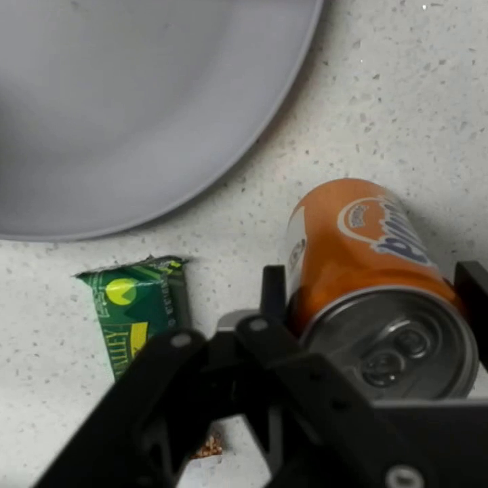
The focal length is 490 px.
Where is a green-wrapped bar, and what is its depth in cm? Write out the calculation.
Pixel: (134, 312)
Edge pixels: (100, 326), (188, 293)
Span in the image = √((188 − 100)² + (326 − 293)²) = 94 px
Actual span ≈ 4.5 cm
Depth = focal length × actual span / span in the image = 490 × 4.5 / 94 = 23.5 cm
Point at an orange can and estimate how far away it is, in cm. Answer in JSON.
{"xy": [361, 238], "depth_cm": 16.5}
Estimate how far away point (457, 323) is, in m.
0.142
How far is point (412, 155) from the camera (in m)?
0.229
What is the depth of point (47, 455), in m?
0.310
